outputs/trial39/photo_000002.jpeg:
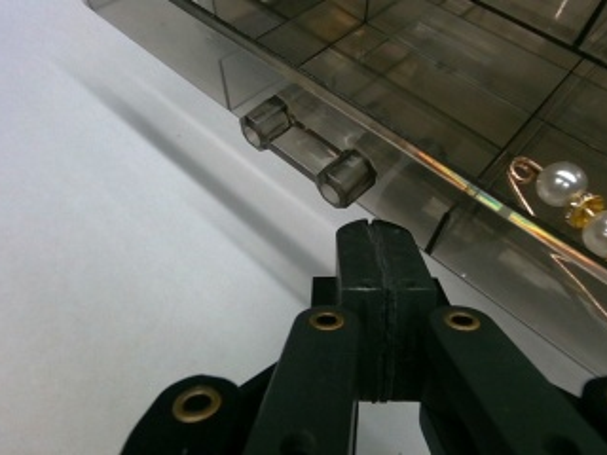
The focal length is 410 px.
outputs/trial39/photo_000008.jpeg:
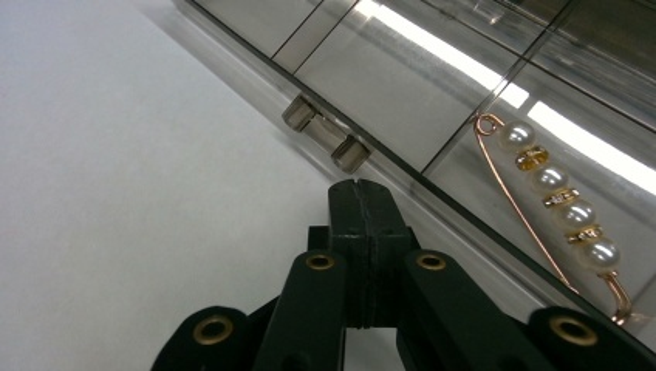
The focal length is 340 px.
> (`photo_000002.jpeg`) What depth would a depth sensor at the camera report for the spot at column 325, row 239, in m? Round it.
0.15 meters
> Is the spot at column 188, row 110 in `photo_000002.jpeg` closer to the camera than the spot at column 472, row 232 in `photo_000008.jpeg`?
nope
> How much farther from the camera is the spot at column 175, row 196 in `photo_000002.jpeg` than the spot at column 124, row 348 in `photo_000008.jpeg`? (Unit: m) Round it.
0.06 meters
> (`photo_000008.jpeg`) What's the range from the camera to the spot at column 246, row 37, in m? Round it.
0.16 meters
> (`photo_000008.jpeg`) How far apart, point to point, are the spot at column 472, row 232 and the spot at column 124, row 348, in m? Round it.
0.12 meters
